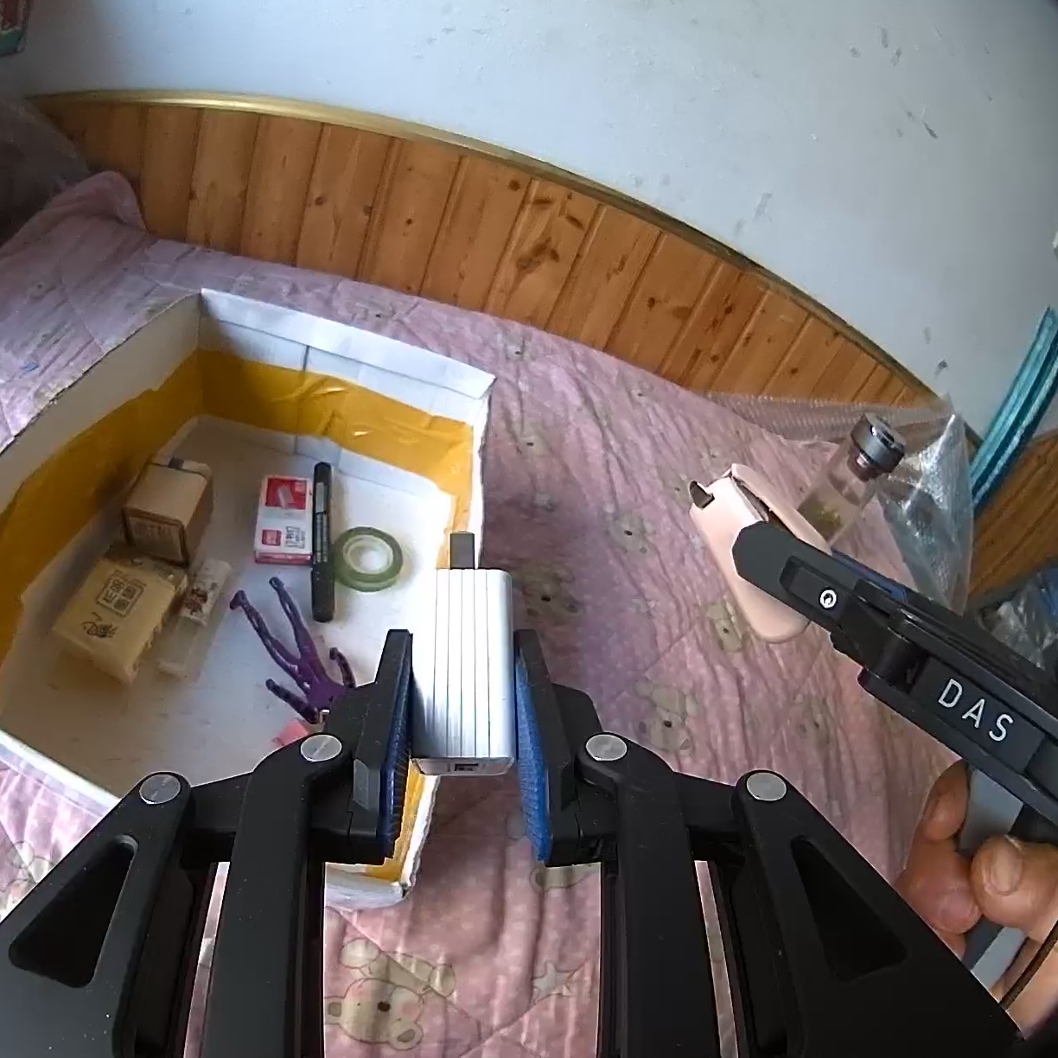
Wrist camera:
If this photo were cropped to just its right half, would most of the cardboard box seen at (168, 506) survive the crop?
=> no
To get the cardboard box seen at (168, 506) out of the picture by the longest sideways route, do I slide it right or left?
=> right
